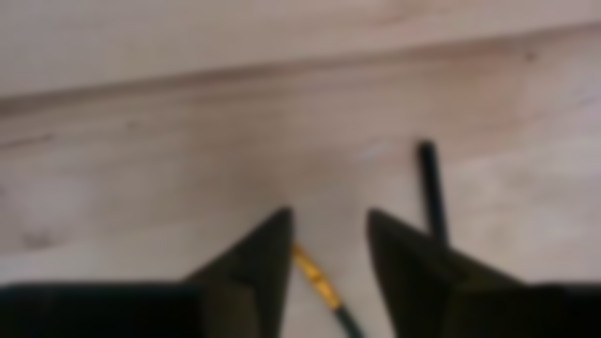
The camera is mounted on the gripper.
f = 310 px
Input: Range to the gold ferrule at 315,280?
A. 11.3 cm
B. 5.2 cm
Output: A
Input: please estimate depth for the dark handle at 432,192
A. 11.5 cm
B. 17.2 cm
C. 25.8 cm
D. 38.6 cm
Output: A
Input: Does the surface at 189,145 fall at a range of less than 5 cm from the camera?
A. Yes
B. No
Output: B
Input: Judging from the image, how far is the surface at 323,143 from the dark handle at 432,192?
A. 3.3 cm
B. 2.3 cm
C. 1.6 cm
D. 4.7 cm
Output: D
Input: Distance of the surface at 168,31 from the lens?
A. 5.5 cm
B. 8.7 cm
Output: B
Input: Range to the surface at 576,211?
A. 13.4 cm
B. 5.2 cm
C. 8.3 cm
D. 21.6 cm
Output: A
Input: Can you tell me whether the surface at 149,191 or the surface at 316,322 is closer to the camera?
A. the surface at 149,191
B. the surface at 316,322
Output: A
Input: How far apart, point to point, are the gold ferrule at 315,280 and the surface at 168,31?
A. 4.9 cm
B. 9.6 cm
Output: B
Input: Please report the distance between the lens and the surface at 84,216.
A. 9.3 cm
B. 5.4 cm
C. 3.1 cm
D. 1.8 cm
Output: A
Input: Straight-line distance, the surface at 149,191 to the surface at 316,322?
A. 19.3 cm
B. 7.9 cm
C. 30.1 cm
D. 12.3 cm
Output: B
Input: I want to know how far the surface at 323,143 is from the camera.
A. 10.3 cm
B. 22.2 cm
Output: A
